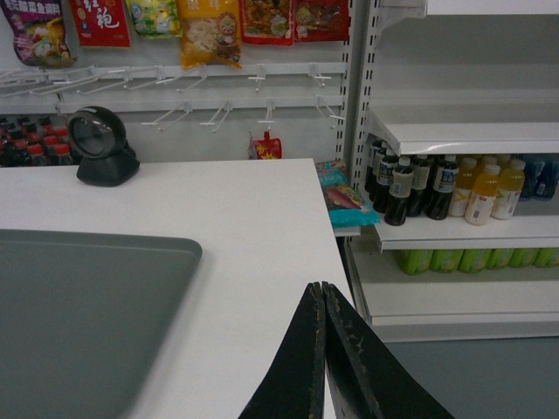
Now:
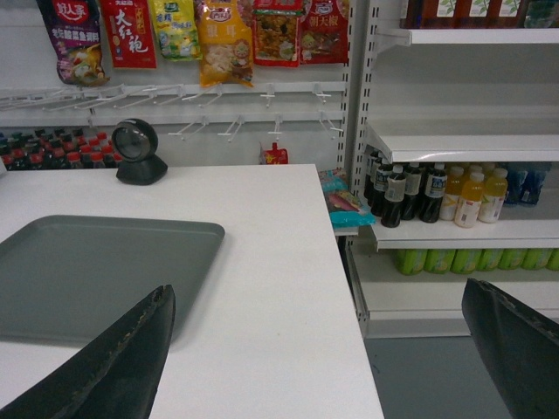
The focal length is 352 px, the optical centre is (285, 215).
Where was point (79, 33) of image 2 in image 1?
[36, 4]
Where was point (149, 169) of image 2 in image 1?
[116, 167]
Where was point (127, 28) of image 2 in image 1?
[94, 0]
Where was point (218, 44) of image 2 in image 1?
[200, 18]
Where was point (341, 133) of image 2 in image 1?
[340, 120]
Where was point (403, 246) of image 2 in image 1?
[409, 247]
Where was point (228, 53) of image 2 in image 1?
[212, 29]
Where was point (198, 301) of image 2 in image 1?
[163, 353]
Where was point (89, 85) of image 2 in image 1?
[53, 67]
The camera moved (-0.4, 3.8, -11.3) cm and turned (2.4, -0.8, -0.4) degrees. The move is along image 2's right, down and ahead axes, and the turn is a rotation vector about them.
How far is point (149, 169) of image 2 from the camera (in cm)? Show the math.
In image 1: (116, 167)
Lens distortion: small
With the camera's turn undone = (116, 167) rotated by (-2.4, 0.8, 0.4) degrees = (123, 181)
Disparity in x = 123 − 149 = -26 px
Pixels from centre = 123 − 285 = -162 px
Depth = (focal length × move right − pixels from centre × move ahead) ÷ disparity = (352 × (-0.4) − (-162) × (-11.3)) ÷ (-26) = (-140.8 − 1830.6) ÷ (-26) = -1971.4 ÷ (-26) = 75.8 cm
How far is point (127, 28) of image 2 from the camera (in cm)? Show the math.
In image 1: (94, 0)
Lens distortion: small
With the camera's turn undone = (94, 0) rotated by (-2.4, 0.8, 0.4) degrees = (106, 20)
Disparity in x = 106 − 127 = -21 px
Pixels from centre = 106 − 285 = -179 px
Depth = (focal length × move right − pixels from centre × move ahead) ÷ disparity = (352 × (-0.4) − (-179) × (-11.3)) ÷ (-21) = (-140.8 − 2022.7) ÷ (-21) = -2163.5 ÷ (-21) = 103.0 cm
